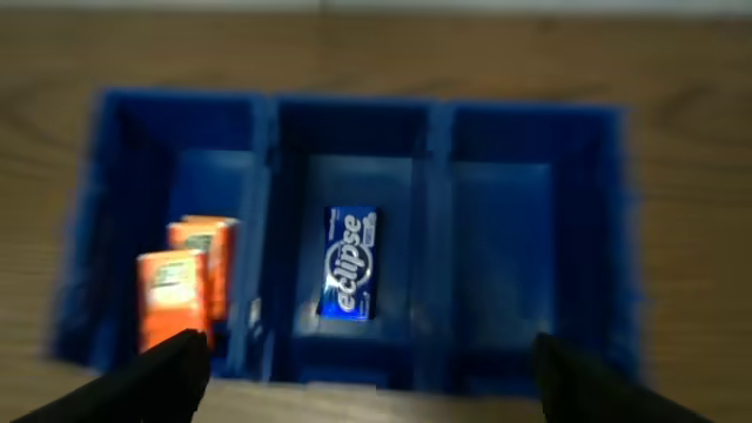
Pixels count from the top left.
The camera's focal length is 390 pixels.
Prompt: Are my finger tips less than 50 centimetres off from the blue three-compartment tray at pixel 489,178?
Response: yes

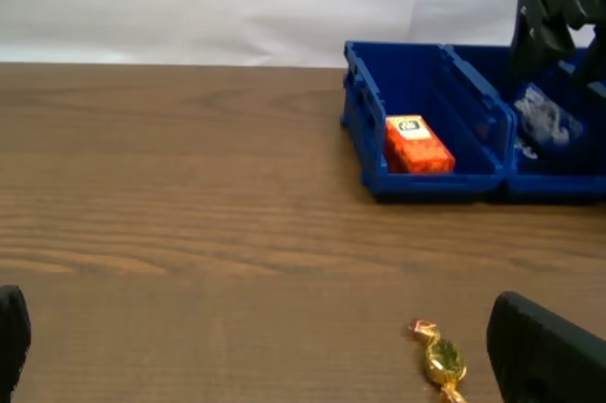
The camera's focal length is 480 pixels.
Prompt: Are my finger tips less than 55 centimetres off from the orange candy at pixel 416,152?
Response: yes

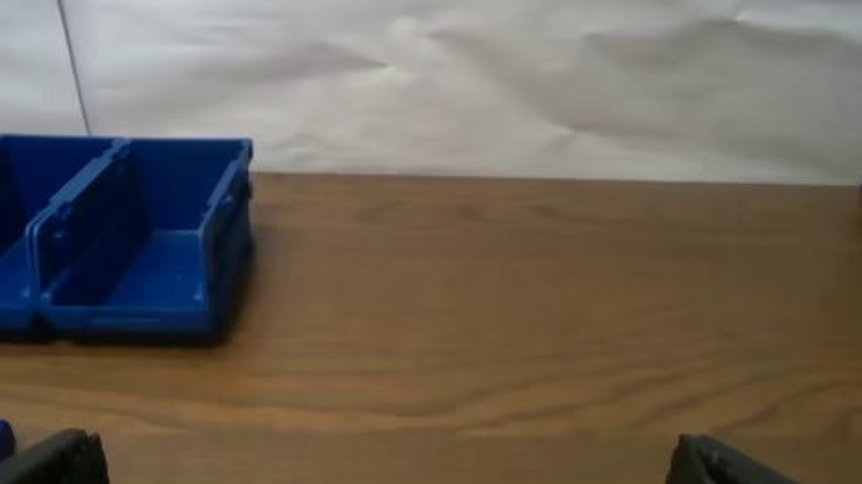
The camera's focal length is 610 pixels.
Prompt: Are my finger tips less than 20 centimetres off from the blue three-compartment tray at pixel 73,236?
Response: no

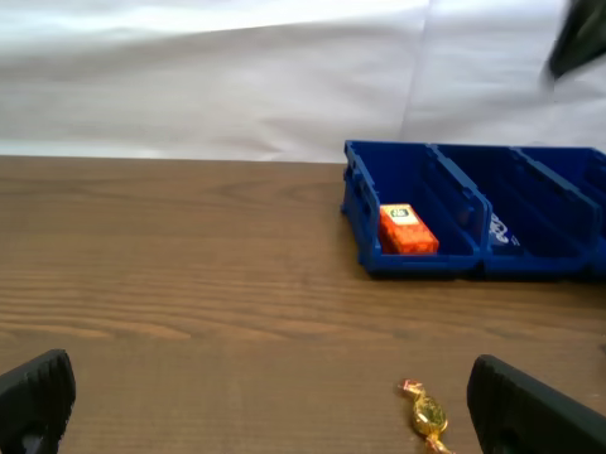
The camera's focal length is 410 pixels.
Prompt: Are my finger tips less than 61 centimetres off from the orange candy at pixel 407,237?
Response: yes

